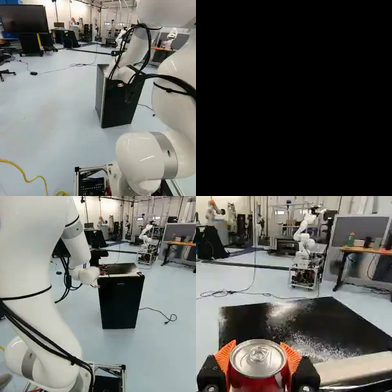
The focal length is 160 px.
Seen from the camera, which is farther off, the surface at 258,294 or the surface at 232,317? Answer: the surface at 258,294
Guess how far the surface at 228,319 is from the lens. Answer: 0.51m
How far off is the surface at 381,362 from whoever took this picture? Answer: 0.39m
How far back from the lens is the surface at 344,234? Answer: 3.51m
Which lies at the greater depth: the surface at 336,306 or the surface at 376,206? Answer: the surface at 376,206
